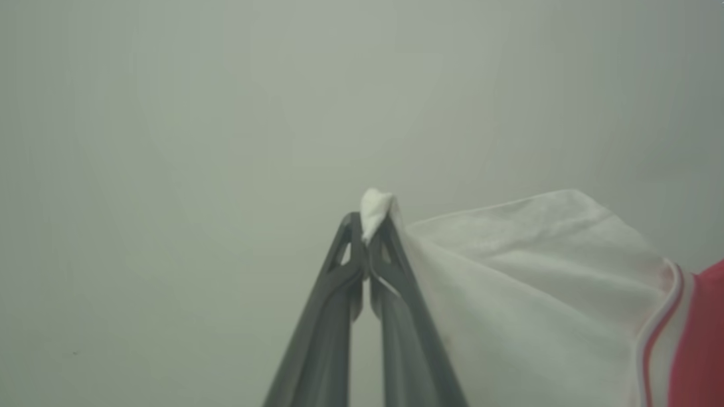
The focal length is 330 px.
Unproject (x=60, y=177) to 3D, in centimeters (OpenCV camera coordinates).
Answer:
(-39.0, -3.4, 42.5)

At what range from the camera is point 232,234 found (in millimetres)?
415

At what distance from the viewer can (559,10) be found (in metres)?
0.458

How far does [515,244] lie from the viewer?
25.5cm

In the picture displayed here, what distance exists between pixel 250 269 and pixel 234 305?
4.7 cm

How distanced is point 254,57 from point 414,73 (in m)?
0.220

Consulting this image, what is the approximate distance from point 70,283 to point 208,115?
268 millimetres

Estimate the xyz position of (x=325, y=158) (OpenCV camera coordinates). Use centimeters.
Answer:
(-4.7, -6.0, 42.9)

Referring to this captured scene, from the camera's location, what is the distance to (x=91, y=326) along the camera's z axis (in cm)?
39.4

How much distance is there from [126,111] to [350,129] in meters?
0.296

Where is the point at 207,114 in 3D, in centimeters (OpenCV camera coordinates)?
(-20.4, -11.8, 43.5)

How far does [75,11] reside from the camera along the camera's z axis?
1.477 feet

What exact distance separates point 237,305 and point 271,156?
0.626 feet

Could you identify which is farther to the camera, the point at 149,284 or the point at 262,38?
the point at 262,38

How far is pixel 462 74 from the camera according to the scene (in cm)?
44.0

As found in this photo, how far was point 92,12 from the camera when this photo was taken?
1.476 ft

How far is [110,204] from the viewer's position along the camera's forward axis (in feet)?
1.369

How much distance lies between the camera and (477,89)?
0.439 metres

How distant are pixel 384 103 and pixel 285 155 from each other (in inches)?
5.85
